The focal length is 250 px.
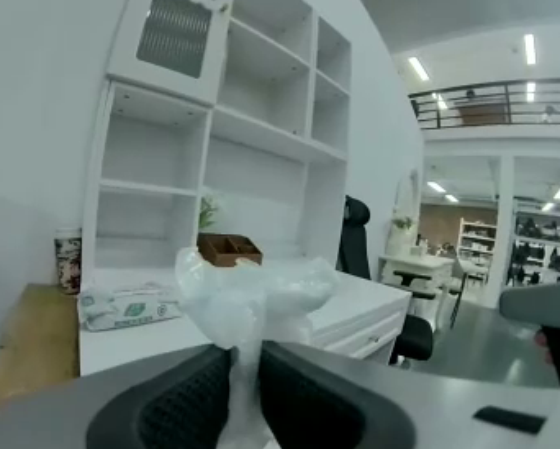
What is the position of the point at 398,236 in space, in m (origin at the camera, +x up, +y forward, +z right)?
(-0.102, 2.072, 1.032)

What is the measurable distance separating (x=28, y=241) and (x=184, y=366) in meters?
0.819

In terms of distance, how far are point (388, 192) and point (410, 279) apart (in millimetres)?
805

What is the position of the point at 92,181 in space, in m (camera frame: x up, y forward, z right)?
(0.103, 0.463, -0.422)

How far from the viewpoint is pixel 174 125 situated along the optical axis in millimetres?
748

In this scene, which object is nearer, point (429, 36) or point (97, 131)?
point (97, 131)

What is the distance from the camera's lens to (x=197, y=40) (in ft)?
1.847

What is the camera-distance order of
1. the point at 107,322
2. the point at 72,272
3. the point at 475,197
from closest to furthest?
the point at 107,322
the point at 72,272
the point at 475,197

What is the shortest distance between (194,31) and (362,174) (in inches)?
54.82

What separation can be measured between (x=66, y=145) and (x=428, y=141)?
17.644ft

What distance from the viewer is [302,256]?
1.271m

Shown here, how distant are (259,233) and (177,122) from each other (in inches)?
23.25

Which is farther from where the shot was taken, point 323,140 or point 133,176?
point 323,140

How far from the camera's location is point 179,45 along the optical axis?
534mm

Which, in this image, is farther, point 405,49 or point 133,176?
point 405,49

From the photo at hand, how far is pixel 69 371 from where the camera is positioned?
273 mm

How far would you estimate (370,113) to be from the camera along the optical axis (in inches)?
67.42

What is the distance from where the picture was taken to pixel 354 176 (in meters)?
1.603

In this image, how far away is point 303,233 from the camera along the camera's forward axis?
1274mm

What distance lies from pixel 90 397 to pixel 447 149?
5.442 meters

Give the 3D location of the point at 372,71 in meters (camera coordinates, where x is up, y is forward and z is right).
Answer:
(1.181, 1.720, 0.738)

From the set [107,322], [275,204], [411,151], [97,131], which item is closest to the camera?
[107,322]

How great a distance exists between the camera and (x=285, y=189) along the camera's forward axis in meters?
1.193
